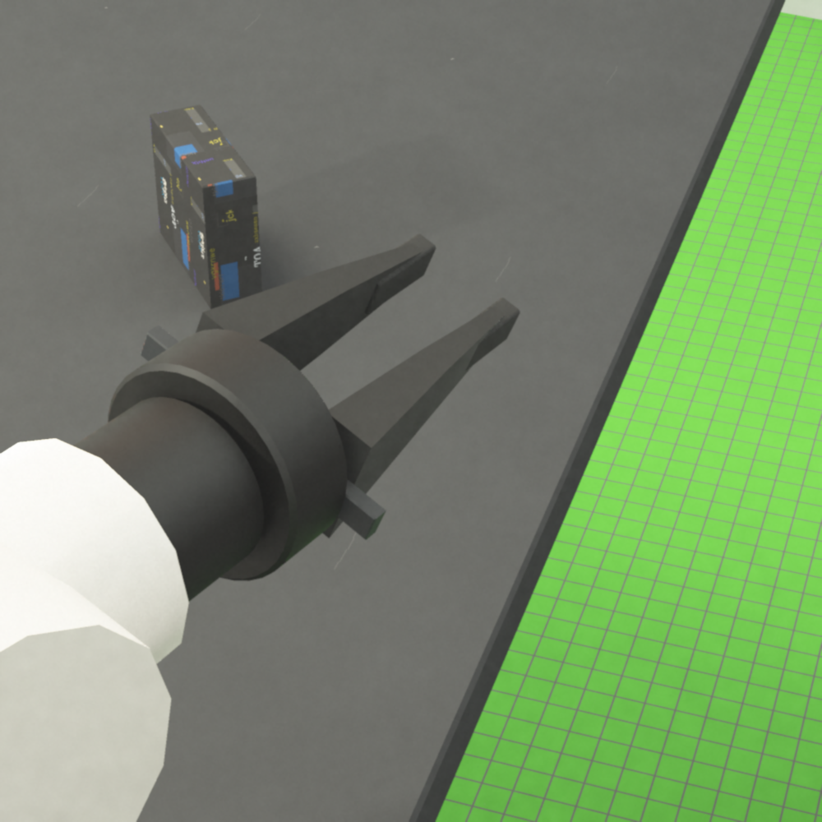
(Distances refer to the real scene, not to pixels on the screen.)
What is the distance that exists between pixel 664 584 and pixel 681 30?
98.1cm

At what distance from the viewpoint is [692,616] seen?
208.5cm

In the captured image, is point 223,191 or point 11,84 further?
point 11,84

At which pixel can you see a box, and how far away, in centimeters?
(206,205), 94.7 centimeters

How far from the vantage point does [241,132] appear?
44.91 inches

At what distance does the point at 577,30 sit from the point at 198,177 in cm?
40.0

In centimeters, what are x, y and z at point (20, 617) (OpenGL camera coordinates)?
(-8.9, -4.7, -43.5)

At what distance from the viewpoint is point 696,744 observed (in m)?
1.93

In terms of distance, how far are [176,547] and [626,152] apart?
66.2 centimetres

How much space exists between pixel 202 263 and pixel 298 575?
0.22 meters

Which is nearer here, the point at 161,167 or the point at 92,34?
the point at 161,167

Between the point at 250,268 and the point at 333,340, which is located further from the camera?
the point at 250,268

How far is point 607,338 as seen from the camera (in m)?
0.96

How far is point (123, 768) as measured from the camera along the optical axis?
0.47 metres

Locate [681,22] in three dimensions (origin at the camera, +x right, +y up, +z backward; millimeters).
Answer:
(179, 257, -1267)

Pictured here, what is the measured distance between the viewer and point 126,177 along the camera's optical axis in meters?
1.10

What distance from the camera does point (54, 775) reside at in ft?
1.50

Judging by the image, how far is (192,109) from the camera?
3.304 feet
